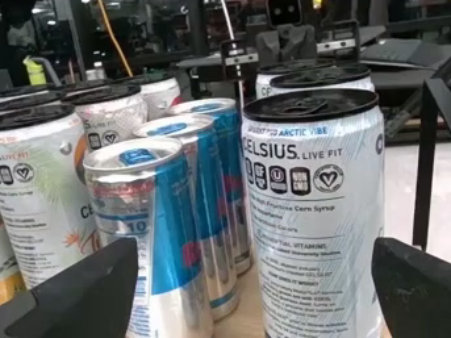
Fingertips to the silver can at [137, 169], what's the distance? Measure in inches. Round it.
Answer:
That's about 4 inches.
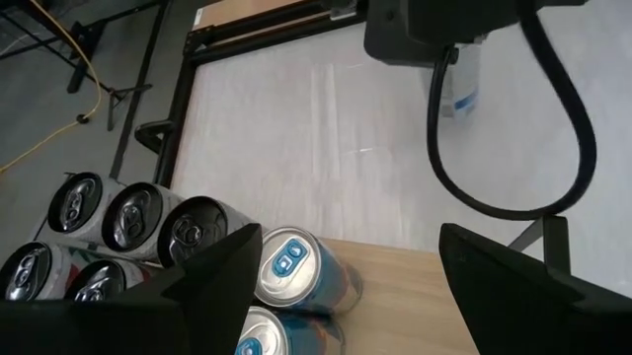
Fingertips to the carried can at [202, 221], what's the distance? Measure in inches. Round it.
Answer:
That's about 5 inches.
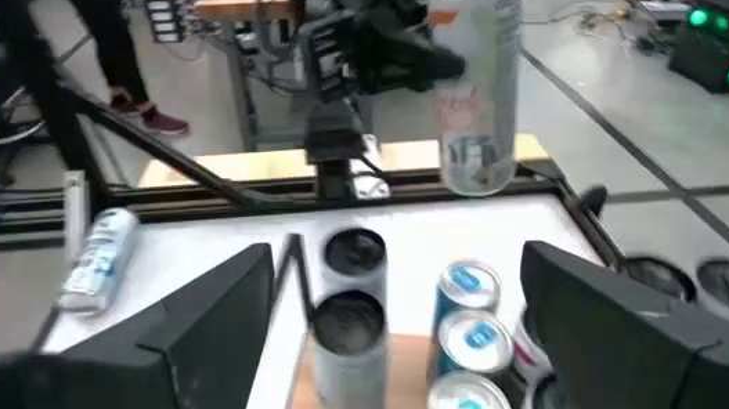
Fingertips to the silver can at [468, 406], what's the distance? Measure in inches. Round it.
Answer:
That's about 9 inches.
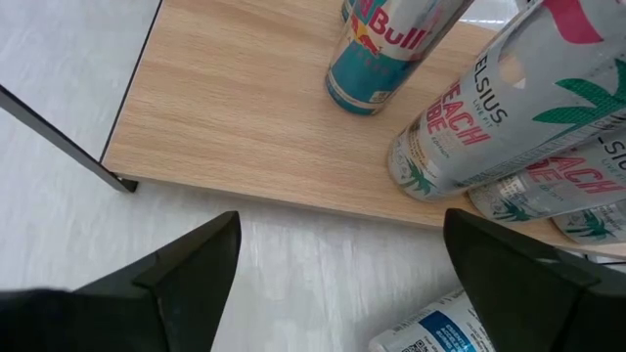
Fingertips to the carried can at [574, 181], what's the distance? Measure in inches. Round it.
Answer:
That's about 5 inches.
